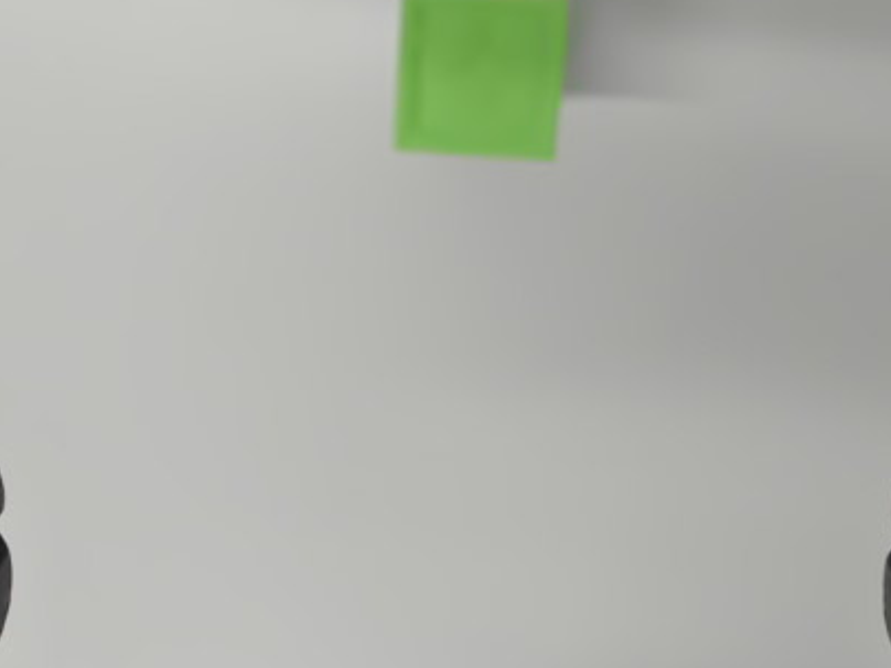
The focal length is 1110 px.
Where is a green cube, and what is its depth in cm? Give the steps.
Location: (481, 31)
Edges: (400, 58), (563, 68)
Size in pixels = sqrt((563 - 400)^2 + (68 - 58)^2) = 163 px
Real size ≈ 5.3 cm
Depth = focal length * real size / size in pixels = 1110 * 5.3 / 163 = 36.1 cm
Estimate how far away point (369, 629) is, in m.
0.55
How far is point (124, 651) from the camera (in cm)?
55.2
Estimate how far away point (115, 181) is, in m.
0.48
